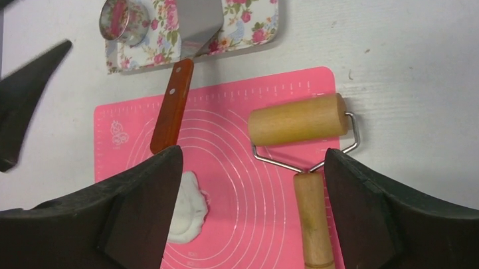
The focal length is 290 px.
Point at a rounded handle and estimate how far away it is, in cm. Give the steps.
Position in the image: (317, 257)
Opposite edges: (301, 227), (327, 224)
Apparent span = √((327 − 301)² + (227 − 224)²) = 26 px
Physical span ≈ 2.5 cm
Distance = focal length × physical span ÷ apparent span = 290 × 2.5 ÷ 26 = 27.9 cm
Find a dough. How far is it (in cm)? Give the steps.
Position in the image: (191, 207)
Opposite edges: (182, 243), (197, 182)
Apparent span = √((197 − 182)² + (243 − 182)²) = 63 px
Physical span ≈ 8.2 cm
Distance = focal length × physical span ÷ apparent span = 290 × 8.2 ÷ 63 = 37.7 cm
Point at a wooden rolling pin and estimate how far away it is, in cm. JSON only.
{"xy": [308, 119], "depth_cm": 26.6}
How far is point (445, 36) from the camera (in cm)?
24.9
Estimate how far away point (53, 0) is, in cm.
55.8
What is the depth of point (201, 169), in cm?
36.9
